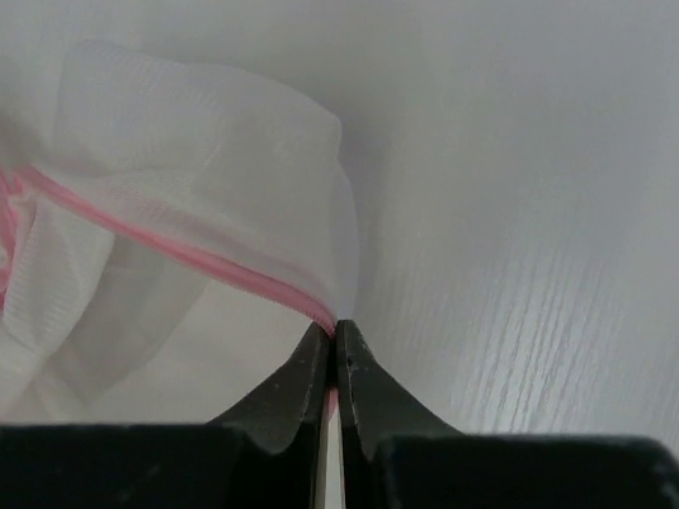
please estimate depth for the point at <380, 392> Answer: 3.5 in
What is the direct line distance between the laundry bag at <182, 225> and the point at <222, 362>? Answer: 3.2 in
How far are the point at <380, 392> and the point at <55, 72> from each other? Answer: 9.4 in
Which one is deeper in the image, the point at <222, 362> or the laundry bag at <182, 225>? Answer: the point at <222, 362>
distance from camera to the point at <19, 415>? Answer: 8.4 in
